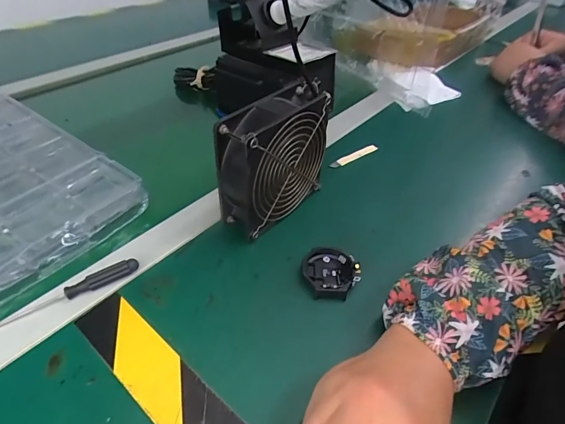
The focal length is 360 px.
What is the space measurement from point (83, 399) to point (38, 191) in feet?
0.778

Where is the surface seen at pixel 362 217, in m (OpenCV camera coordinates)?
(0.126, 0.009, 0.575)

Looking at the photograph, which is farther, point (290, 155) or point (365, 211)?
point (365, 211)

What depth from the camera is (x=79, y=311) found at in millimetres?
299

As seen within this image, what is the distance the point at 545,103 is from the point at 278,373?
0.598 m

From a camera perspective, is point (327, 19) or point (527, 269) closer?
point (527, 269)

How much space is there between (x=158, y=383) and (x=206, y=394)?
36 mm

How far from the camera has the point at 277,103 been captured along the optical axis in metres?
0.345

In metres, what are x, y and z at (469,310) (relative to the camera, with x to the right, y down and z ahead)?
(0.127, 0.067, 0.248)

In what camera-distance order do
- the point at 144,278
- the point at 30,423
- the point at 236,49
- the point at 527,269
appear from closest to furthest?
the point at 30,423
the point at 527,269
the point at 144,278
the point at 236,49

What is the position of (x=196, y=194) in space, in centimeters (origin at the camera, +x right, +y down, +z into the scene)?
(-14.1, -2.9, 59.4)

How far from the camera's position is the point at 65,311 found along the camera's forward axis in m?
0.296

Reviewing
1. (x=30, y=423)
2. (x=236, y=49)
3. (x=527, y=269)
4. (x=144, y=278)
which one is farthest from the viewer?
(x=236, y=49)

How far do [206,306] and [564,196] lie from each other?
30.9 cm

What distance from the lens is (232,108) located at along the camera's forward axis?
58.1 cm

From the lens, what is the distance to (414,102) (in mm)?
590

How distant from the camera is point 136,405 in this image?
0.827 feet

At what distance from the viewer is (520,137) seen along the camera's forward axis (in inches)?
23.92

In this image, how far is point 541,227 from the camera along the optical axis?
0.285m

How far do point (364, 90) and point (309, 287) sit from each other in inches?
17.81

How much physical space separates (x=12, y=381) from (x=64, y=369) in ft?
0.110

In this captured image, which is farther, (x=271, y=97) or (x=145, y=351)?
(x=271, y=97)

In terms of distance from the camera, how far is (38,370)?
264 mm
